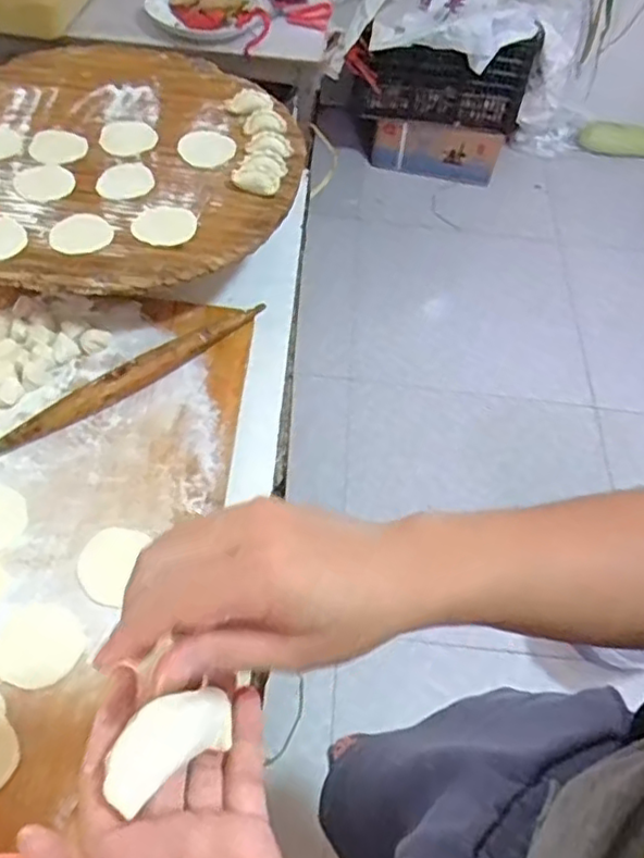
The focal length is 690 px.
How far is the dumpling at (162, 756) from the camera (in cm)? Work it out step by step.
Endpoints: (101, 789), (228, 697)
Physical size ≈ 6.4 cm
Size in the image = sqrt((228 - 101)^2 + (789 - 697)^2) = 157 px
Depth = focal length * physical size / size in the image = 690 * 6.4 / 157 = 28.1 cm
